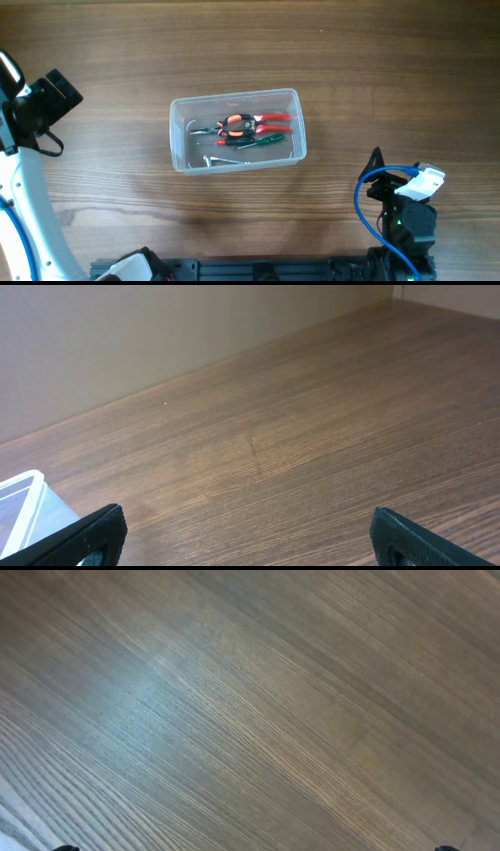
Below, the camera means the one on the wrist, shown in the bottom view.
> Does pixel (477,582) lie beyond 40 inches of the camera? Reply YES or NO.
NO
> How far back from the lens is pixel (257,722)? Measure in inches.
15.5 inches
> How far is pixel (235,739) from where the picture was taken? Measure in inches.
15.2 inches
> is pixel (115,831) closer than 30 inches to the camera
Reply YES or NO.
YES
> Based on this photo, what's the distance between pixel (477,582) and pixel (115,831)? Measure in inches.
20.6 inches
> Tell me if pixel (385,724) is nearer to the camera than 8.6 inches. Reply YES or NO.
NO
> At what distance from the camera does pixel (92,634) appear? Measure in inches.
15.7 inches
